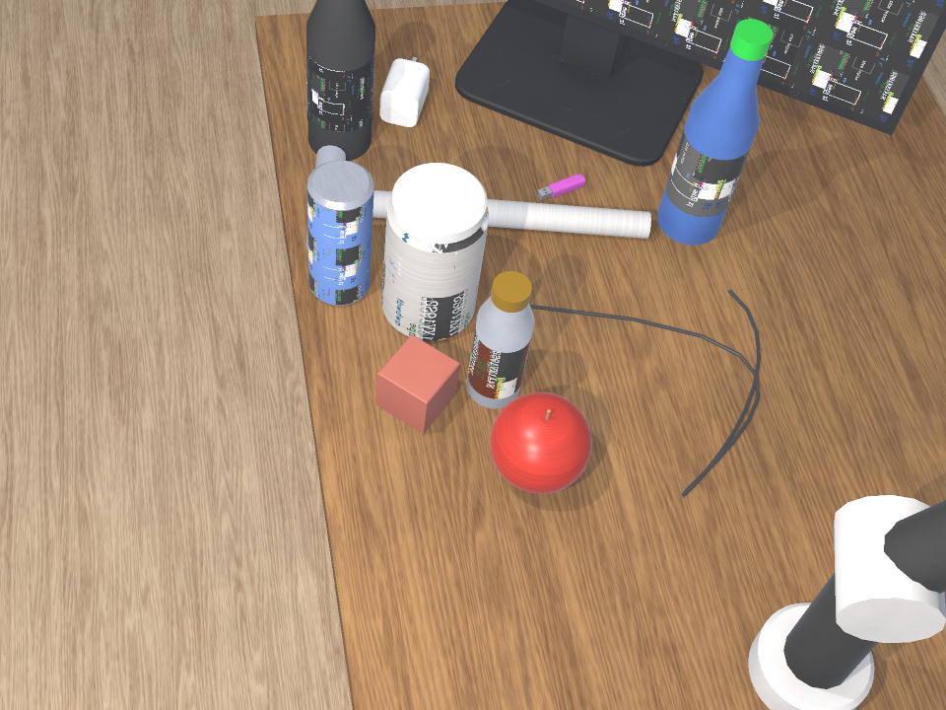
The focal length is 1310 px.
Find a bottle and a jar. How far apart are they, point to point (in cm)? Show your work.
Bottle: pixel (502, 341), depth ≈ 101.8 cm
Jar: pixel (434, 250), depth ≈ 102.4 cm
Difference in the image plane ≈ 8.8 cm
Depth difference = 102.4 - 101.8 = 0.6 cm
Straight-line distance = √(difference in the image plane² + depth difference²) = √(8.8² + 0.6²) = 8.8 cm
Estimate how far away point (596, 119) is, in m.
1.285
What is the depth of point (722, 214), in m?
1.198
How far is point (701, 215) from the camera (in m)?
1.184
